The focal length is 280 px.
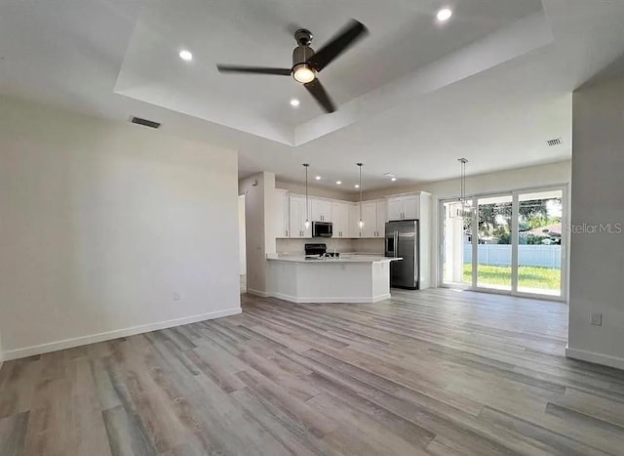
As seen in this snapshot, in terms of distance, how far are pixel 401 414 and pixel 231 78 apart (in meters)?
3.69

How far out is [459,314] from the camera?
4.75 metres

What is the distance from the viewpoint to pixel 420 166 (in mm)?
6043

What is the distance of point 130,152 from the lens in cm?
391

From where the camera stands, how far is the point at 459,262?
7355 millimetres

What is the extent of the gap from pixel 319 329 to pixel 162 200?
3016 mm

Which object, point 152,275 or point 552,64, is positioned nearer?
point 552,64

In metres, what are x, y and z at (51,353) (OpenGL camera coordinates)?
(-3.04, -1.46, -3.24)

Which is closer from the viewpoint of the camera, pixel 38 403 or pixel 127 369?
pixel 38 403

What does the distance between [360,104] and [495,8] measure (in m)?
1.67

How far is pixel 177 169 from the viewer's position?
14.3ft

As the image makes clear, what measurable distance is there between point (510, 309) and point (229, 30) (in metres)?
6.05

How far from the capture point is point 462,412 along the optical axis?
2092 mm

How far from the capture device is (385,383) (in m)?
2.52

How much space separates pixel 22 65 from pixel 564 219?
8.55m

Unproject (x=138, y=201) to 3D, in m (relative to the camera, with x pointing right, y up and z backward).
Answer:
(-2.47, 0.38, -3.97)

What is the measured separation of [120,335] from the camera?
375cm

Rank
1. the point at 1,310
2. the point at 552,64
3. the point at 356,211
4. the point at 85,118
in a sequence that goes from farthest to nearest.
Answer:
the point at 356,211, the point at 85,118, the point at 1,310, the point at 552,64

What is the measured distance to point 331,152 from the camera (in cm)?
509

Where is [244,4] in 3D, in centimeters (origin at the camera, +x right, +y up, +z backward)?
(-53, 176, -219)

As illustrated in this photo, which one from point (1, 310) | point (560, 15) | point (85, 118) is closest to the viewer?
point (560, 15)

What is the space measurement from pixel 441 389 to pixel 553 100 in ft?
11.0

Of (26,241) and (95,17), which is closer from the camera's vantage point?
(95,17)
